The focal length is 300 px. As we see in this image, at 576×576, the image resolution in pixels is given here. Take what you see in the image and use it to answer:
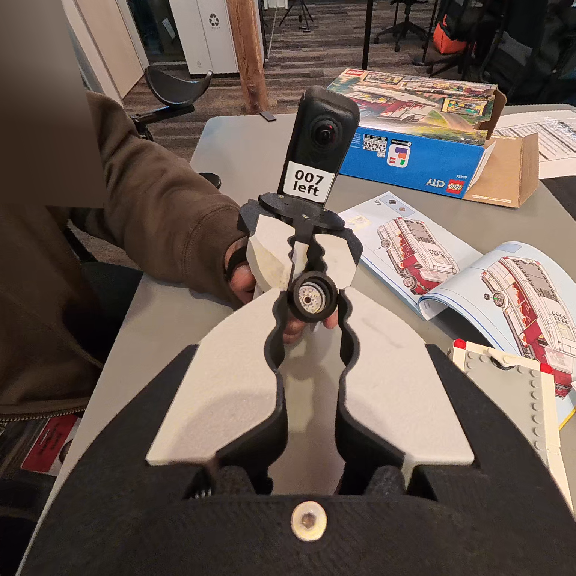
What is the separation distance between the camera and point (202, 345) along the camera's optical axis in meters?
0.096

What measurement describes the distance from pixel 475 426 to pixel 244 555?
54mm

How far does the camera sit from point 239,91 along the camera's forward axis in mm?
3173

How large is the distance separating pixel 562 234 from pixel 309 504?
48.9 centimetres

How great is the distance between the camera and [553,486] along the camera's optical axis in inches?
1.99

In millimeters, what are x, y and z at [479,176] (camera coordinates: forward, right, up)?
(462, 301, 172)

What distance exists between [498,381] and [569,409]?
0.117 m

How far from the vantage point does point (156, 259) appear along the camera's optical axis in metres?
0.356

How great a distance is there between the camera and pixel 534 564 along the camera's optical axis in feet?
0.134

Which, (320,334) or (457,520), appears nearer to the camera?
(457,520)

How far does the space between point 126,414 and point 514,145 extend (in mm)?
678

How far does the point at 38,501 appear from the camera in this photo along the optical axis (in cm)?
26.7

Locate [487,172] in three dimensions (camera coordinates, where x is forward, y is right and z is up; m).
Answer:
(0.467, 0.317, 0.180)

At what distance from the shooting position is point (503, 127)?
562mm

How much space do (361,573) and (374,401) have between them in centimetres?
3.6

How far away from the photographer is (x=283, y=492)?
219 mm

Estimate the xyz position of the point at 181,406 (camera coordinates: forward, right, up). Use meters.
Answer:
(0.075, -0.026, -0.029)

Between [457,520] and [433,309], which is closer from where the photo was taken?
[457,520]

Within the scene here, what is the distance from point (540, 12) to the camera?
1.614 metres

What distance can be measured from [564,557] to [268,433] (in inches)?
2.23
